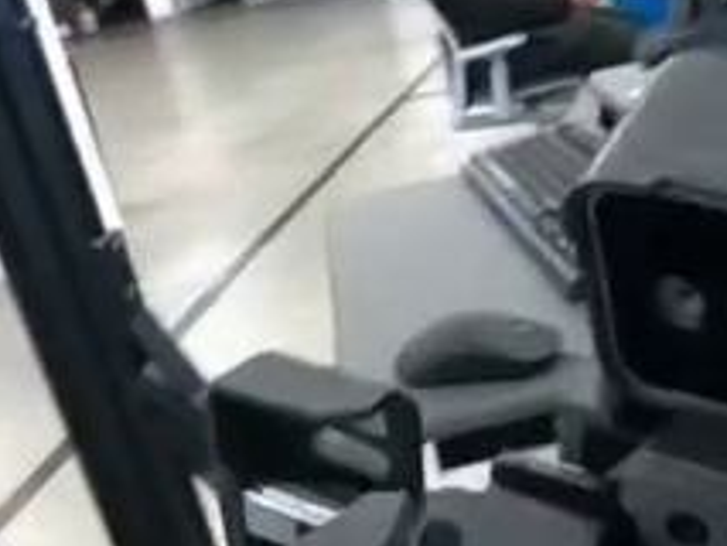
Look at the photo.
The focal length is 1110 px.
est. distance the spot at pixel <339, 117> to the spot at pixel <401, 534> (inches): 194.1
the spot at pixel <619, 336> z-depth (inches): 6.3
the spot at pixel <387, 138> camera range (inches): 182.4
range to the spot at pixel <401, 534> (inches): 3.9
